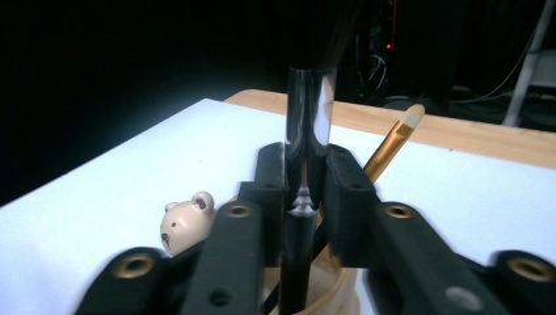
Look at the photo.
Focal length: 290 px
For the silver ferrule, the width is 1.3 cm.
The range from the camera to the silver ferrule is 8.1 cm.
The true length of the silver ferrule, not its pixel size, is 4.0 cm.
